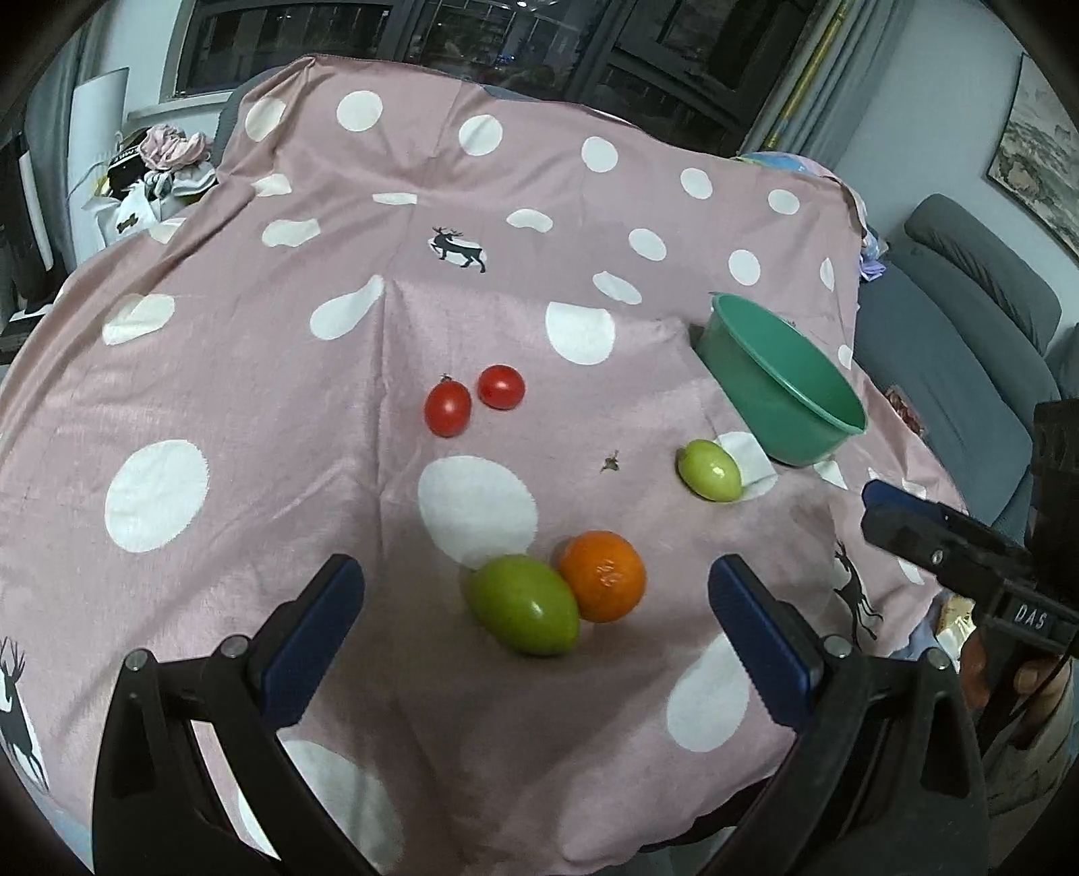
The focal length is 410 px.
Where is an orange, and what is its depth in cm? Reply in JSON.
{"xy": [601, 567], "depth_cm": 17.0}
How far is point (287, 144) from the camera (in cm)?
38.8
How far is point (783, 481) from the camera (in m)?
0.261
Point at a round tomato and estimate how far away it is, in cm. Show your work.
Pixel: (500, 387)
Edges: (479, 379), (523, 394)
Span in the image = sqrt((523 - 479)^2 + (394 - 379)^2) = 46 px
Actual span: about 3.0 cm
Depth = focal length * actual span / span in the image = 410 * 3.0 / 46 = 26.7 cm
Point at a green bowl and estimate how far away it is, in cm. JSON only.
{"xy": [796, 403], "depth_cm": 28.6}
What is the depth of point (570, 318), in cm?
33.5
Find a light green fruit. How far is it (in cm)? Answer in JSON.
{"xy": [709, 472], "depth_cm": 26.0}
